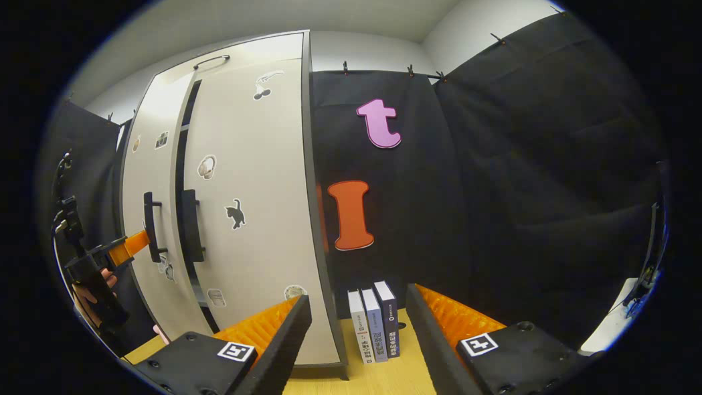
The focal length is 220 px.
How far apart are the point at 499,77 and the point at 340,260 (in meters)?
1.16

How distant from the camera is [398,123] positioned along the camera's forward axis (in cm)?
92.9

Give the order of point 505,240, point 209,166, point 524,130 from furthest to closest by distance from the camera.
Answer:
point 505,240 → point 524,130 → point 209,166

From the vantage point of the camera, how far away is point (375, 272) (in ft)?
2.73

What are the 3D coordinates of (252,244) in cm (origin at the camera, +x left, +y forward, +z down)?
(16.8, 32.9, 8.9)

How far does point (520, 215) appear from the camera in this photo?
26.26 inches

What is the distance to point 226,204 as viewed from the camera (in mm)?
327

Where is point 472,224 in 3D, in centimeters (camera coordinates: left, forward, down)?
(-57.0, 87.6, 14.1)

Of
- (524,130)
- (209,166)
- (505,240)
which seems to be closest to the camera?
(209,166)

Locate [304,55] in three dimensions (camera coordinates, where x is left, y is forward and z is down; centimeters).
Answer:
(11.1, 39.7, -38.8)

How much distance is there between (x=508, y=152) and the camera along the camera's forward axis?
27.79 inches

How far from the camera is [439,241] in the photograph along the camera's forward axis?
879 millimetres

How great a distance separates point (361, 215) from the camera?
84.6 centimetres

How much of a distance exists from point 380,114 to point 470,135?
1.476 feet

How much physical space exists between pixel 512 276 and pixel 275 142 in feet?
3.35

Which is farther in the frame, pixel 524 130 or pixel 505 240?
pixel 505 240

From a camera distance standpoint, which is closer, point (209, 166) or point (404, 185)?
point (209, 166)

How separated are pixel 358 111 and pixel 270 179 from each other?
2.329ft

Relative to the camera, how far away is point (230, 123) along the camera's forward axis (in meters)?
0.34

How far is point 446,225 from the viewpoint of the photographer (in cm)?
88.8

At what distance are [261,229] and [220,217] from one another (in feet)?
0.27

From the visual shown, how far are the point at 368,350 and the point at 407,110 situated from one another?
3.653 feet

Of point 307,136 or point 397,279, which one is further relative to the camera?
point 397,279
